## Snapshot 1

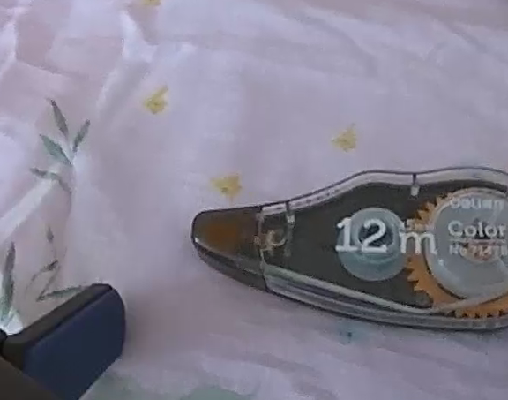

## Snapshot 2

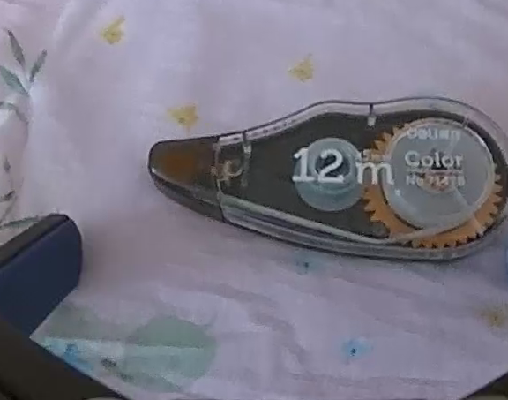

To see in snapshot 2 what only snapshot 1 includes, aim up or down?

up

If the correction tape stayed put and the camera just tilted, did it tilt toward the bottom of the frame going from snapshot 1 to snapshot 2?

yes

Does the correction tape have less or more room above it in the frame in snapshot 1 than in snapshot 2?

more

